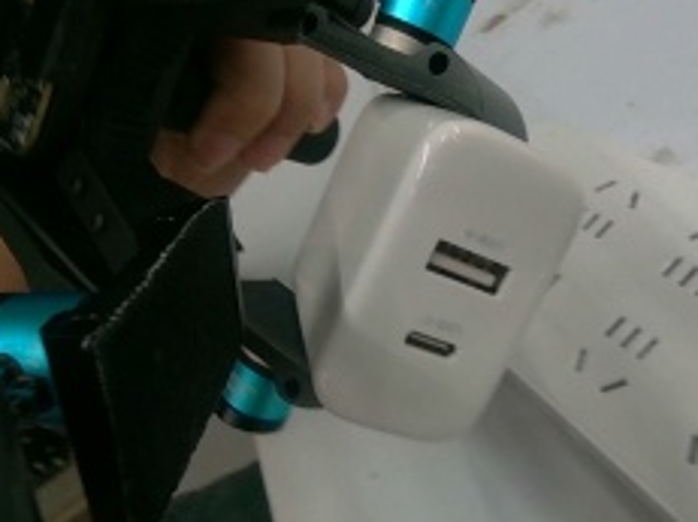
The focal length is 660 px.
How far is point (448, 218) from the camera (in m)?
0.098
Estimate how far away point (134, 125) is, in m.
0.155
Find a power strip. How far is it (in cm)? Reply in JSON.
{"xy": [623, 357], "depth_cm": 18.9}
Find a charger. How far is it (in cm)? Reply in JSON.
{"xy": [439, 233], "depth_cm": 9.8}
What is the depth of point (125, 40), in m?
0.145
